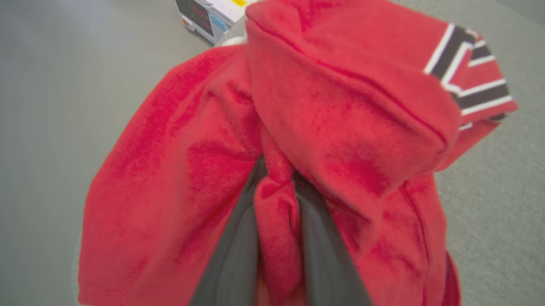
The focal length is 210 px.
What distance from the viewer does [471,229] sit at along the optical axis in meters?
0.13

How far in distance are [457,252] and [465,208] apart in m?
0.03

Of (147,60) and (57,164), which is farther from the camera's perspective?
(147,60)

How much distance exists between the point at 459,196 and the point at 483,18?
20.3 cm

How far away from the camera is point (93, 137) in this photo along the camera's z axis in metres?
0.60

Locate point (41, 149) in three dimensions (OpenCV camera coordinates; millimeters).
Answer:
(-681, 11, 584)

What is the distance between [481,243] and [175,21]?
0.93 m

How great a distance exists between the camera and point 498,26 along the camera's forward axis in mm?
199

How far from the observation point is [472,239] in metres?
0.13

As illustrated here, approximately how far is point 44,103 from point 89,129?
204 mm

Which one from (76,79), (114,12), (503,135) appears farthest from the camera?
(114,12)

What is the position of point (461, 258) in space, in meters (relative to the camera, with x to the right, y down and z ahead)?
(0.123, 0.073, 0.128)

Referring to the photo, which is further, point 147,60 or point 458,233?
point 147,60

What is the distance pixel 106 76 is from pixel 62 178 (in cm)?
33.9

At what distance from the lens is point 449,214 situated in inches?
5.37

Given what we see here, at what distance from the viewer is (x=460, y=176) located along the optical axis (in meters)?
0.14

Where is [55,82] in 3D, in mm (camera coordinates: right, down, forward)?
(-717, -213, 657)

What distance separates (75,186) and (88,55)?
18.20 inches

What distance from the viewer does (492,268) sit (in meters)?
0.12

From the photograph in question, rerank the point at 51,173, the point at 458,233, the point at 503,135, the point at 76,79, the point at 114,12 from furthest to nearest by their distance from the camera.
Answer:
the point at 114,12 → the point at 76,79 → the point at 51,173 → the point at 503,135 → the point at 458,233

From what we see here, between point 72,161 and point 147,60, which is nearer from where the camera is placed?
point 72,161

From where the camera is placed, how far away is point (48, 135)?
0.60 meters

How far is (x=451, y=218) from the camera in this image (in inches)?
5.35
